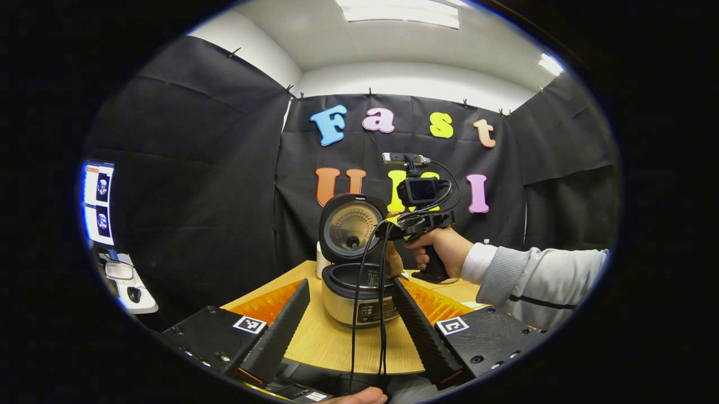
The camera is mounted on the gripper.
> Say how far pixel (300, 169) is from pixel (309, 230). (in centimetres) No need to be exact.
approx 46 centimetres
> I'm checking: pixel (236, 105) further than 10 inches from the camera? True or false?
True
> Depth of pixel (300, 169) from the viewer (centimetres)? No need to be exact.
Maybe 112 centimetres.
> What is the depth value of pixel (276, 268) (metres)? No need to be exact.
Depth: 1.06 metres.
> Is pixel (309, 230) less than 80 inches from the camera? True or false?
True
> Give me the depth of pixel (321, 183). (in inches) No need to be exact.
It's about 44 inches away.
